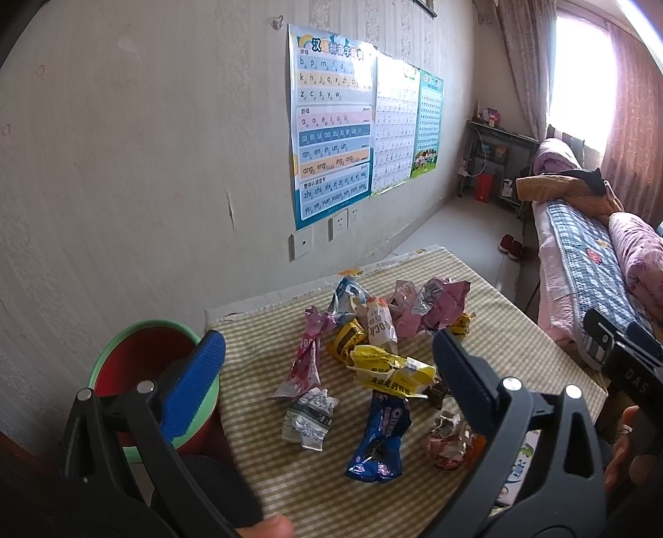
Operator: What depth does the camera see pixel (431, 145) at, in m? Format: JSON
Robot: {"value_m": 1.293}
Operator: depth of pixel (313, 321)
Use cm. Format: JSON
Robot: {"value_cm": 32.9}
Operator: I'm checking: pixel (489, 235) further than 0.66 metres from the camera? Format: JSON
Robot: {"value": true}
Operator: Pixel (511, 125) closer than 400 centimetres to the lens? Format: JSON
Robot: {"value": true}
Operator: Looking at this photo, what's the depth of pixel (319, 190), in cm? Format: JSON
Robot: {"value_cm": 75.6}
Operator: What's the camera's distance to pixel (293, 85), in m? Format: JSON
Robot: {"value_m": 0.514}
